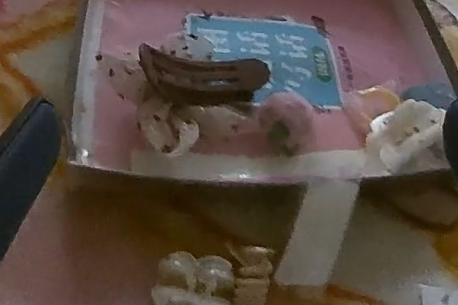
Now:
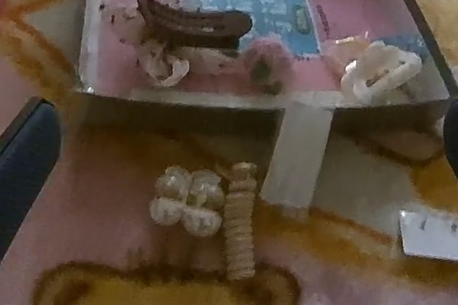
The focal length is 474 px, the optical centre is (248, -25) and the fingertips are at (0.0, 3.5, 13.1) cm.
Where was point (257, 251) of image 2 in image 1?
out of view
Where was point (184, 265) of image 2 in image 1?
out of view
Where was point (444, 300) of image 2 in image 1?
out of view
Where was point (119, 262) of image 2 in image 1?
out of view
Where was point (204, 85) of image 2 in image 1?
[214, 148]
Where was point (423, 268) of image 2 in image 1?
out of view
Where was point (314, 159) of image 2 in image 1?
[335, 234]
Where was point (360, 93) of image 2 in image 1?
[387, 158]
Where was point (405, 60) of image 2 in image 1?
[437, 118]
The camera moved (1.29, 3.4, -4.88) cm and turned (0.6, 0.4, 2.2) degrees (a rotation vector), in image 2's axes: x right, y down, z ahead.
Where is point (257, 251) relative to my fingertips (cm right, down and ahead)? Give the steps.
Match in image 1: out of view, so can't triangulate
Estimated depth ~ 25.4 cm
Right of the camera ~ 0.5 cm
Down from the camera ~ 16.9 cm
From the fingertips = (right, down, depth) - fingertips = (0.5, 16.9, 25.4) - (0.0, 3.5, 13.1) = (0.5, 13.4, 12.3) cm
If I closed now, would that point be between the fingertips? no
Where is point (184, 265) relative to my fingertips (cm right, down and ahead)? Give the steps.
Match in image 1: out of view, so can't triangulate
Estimated depth ~ 23.5 cm
Right of the camera ~ -3.7 cm
Down from the camera ~ 16.8 cm
From the fingertips = (right, down, depth) - fingertips = (-3.7, 16.8, 23.5) - (0.0, 3.5, 13.1) = (-3.7, 13.3, 10.4) cm
If I closed now, would that point be between the fingertips? no
